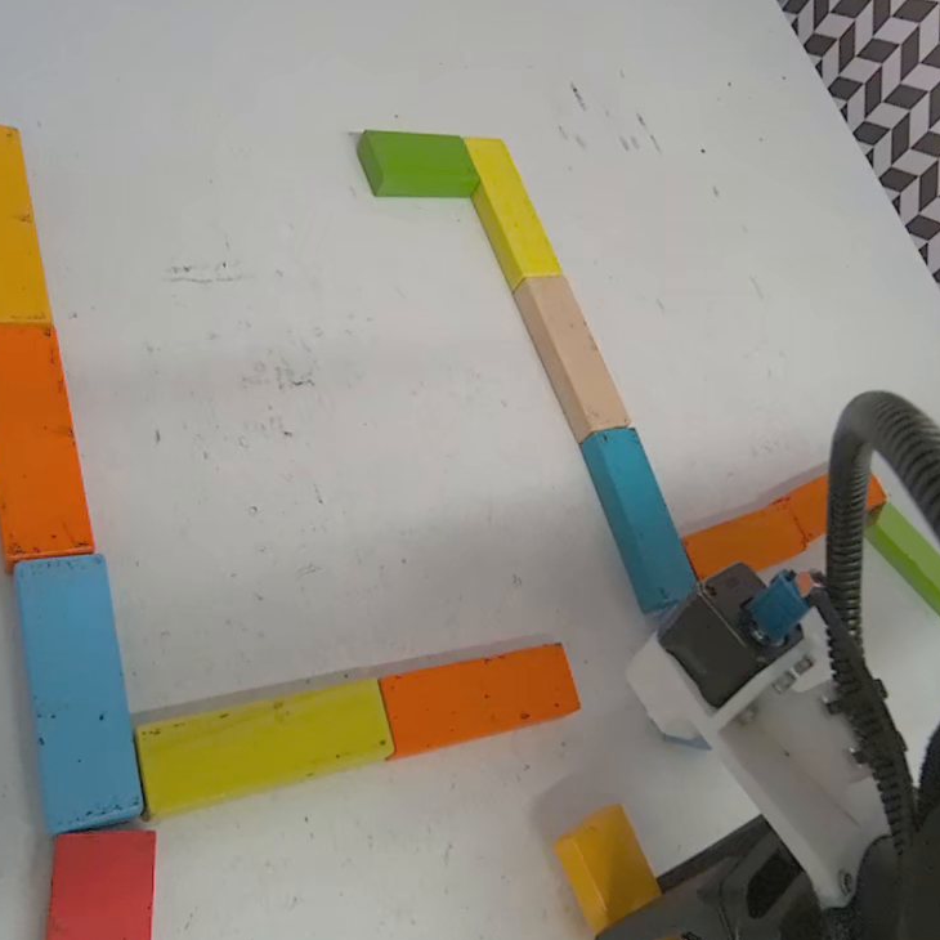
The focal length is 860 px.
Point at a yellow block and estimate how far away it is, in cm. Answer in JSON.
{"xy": [218, 756], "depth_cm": 29.9}
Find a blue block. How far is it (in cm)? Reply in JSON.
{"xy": [63, 590], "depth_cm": 29.5}
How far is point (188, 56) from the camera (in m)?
0.438
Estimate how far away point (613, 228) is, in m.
0.544
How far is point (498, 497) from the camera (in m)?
0.415
